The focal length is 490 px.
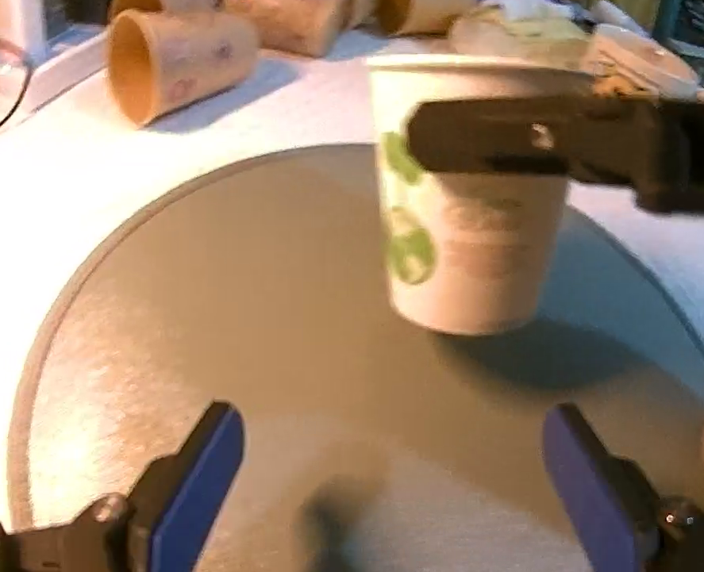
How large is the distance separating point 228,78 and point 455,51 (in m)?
0.229

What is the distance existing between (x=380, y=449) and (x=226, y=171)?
0.162m

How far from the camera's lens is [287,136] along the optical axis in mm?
278

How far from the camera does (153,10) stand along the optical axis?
28.4 cm

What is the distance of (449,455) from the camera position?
6.14 inches

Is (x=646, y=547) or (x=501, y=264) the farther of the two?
(x=501, y=264)

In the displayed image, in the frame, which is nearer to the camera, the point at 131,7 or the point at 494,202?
the point at 494,202

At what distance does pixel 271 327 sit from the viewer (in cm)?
18.2

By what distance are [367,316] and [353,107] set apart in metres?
0.178

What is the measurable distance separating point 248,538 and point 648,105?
14.6 centimetres

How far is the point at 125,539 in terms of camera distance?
0.236 feet

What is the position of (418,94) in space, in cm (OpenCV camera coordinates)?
(1.7, -5.0, 12.0)

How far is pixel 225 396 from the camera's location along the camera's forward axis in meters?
0.160

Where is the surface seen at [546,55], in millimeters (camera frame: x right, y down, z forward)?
(160, -194, 352)

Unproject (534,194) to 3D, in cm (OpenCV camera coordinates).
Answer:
(5.1, -2.6, 12.8)

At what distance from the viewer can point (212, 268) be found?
19.7 centimetres

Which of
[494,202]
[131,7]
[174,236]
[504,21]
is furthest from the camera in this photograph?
[504,21]

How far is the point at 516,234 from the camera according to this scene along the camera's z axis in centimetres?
13.3

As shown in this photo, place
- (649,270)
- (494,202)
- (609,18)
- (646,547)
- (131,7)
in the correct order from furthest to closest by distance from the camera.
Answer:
(609,18) → (131,7) → (649,270) → (494,202) → (646,547)

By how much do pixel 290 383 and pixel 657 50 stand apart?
41.8cm

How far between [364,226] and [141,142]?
0.145m

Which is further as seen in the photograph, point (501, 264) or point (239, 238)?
point (239, 238)

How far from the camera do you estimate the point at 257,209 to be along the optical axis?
0.225 m
